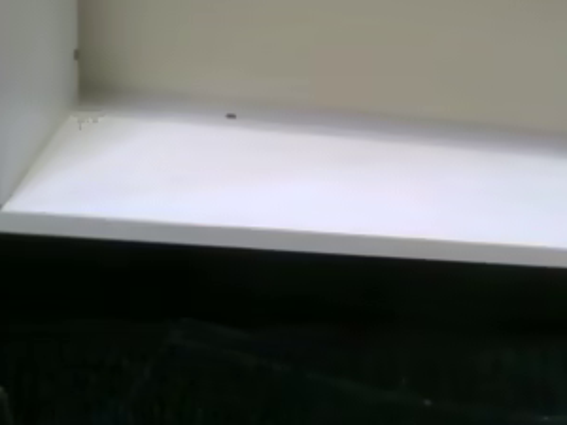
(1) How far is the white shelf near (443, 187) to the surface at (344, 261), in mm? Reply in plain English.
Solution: The Euclidean distance from the white shelf near (443, 187) to the surface at (344, 261) measures 121 millimeters.
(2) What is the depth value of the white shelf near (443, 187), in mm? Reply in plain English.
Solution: The range from the camera to the white shelf near (443, 187) is 383 millimeters.
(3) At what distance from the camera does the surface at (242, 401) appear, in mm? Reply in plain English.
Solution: The surface at (242, 401) sits 335 millimeters from the camera.
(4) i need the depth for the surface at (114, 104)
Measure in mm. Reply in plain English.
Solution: Measured from the camera, the surface at (114, 104) is 452 millimeters away.
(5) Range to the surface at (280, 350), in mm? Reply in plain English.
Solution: Judging by eye, the surface at (280, 350) is 375 millimeters from the camera.
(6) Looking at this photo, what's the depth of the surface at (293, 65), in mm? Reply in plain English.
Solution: The surface at (293, 65) sits 477 millimeters from the camera.
